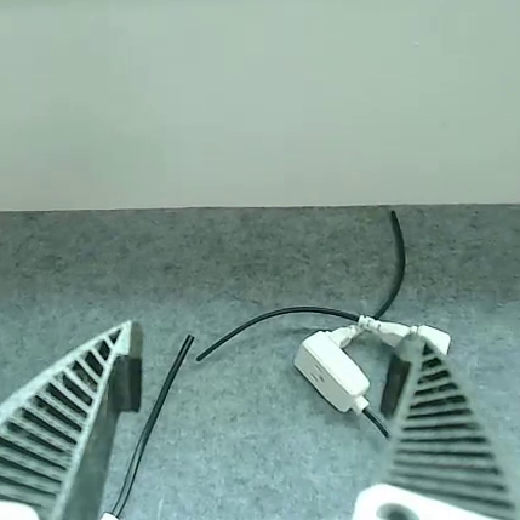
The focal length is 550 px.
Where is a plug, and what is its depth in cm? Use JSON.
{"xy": [321, 361], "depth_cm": 36.2}
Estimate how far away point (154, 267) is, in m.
0.466
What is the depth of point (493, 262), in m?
0.433
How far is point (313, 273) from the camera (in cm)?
44.5
